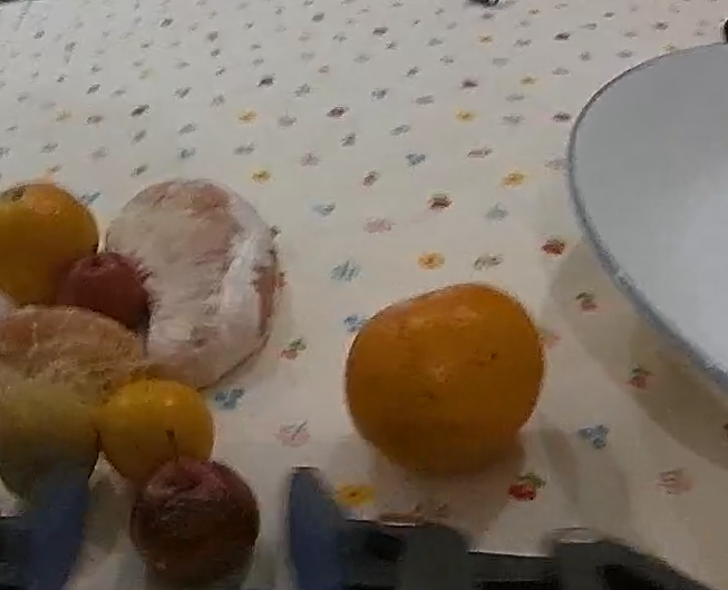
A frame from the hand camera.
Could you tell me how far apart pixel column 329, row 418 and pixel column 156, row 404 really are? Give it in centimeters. They're about 4.3 centimeters apart.
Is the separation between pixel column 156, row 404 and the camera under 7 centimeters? No.
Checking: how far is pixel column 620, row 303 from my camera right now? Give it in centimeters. Around 21.7 centimeters.
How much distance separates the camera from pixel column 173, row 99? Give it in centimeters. 35.1 centimeters, roughly.
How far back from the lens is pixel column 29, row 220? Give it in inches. I'd say 8.8 inches.
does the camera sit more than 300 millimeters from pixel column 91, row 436 No.
